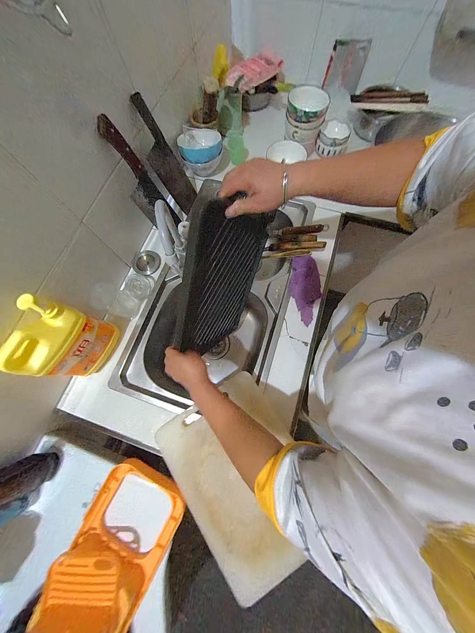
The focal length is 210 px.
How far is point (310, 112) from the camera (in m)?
0.61
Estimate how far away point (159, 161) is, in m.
0.58
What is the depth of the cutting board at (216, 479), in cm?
48.4
